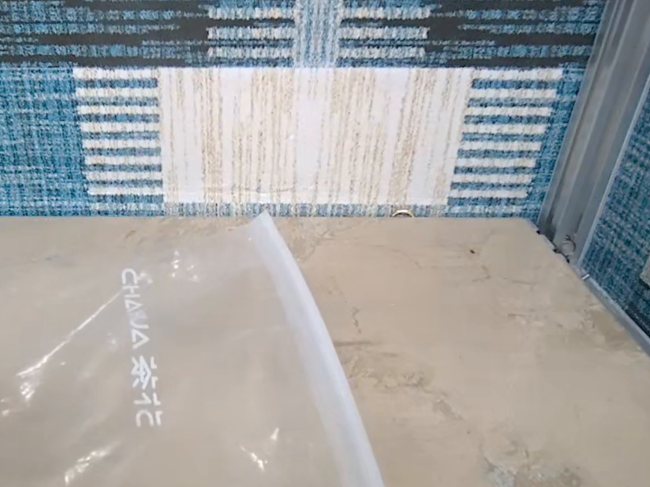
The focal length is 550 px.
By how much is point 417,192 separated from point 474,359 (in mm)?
210

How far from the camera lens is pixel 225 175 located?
1.606 feet

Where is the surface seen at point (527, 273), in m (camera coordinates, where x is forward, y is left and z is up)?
(0.429, -0.138, -0.022)

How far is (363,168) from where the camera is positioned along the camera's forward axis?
50.5cm

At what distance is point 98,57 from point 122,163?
8.4cm

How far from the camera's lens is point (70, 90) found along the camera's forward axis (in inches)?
17.22

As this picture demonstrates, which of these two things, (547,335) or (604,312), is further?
(604,312)

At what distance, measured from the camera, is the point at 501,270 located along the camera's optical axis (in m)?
0.43

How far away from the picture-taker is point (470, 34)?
471mm

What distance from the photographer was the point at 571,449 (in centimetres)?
29.1

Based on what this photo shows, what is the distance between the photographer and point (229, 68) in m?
0.45

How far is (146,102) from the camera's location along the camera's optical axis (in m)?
0.45

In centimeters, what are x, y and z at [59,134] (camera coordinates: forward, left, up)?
(45.0, 22.8, 8.8)

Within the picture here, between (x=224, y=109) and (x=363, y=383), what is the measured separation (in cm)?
25.7

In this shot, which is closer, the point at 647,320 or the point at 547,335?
the point at 547,335

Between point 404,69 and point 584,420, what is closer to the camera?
point 584,420

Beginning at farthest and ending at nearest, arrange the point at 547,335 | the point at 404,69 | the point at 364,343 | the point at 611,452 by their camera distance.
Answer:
the point at 404,69 > the point at 547,335 > the point at 364,343 > the point at 611,452

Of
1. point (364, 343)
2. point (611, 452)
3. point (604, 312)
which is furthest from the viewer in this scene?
point (604, 312)

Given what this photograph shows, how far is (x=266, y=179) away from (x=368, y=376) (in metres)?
0.23

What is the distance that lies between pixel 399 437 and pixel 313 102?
0.28 m

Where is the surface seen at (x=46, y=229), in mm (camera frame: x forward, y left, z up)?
(415, 224, 11)

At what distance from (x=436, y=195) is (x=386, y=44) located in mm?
133

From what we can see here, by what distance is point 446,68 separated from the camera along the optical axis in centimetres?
47.9
